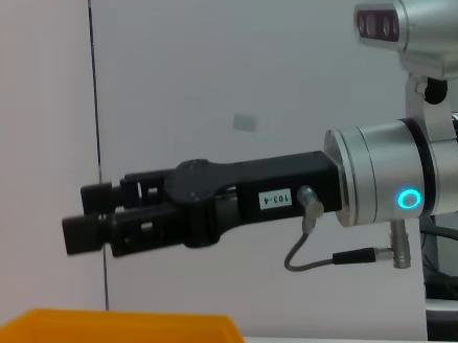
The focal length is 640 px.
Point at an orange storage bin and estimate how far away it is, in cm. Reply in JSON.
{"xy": [40, 326], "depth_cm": 54.4}
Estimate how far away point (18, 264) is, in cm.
65.8
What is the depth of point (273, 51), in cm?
77.2
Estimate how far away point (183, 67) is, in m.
0.792
